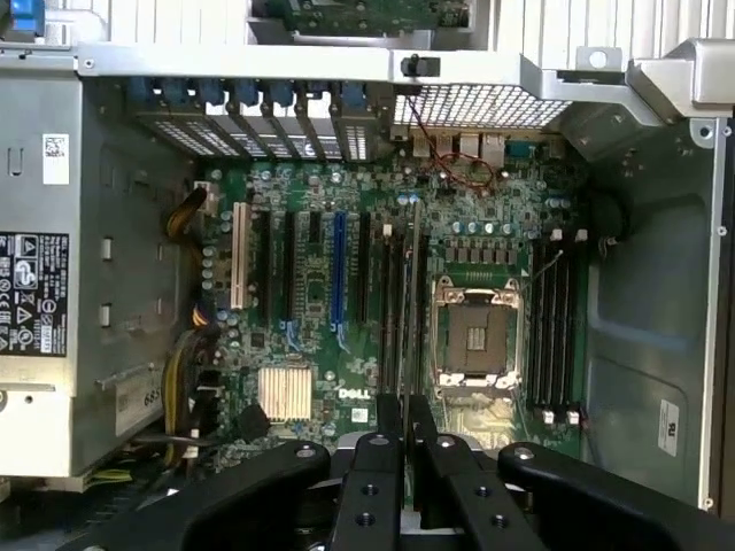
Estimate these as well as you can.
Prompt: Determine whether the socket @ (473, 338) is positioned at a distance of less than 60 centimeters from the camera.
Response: yes

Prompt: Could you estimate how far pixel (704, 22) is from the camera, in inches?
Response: about 15.3 inches

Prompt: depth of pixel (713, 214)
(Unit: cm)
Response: about 22.6 centimeters

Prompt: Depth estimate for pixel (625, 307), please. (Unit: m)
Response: about 0.323 meters

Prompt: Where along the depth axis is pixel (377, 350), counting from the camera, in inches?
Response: about 14.9 inches

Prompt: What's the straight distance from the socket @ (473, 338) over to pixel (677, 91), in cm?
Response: about 21.8 centimeters

